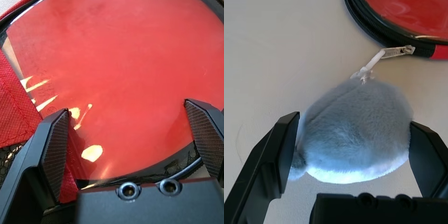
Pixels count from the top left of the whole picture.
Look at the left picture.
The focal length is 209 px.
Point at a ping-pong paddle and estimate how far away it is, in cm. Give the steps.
Location: (120, 73)
Edge pixels: (42, 115), (215, 15)
Span in the image = sqrt((215 - 42)^2 + (115 - 15)^2) = 200 px
True span: about 13.7 cm
Depth = focal length * true span / span in the image = 209 * 13.7 / 200 = 14.3 cm
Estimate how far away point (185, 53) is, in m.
0.14
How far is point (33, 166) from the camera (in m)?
0.07
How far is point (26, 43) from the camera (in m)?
0.14
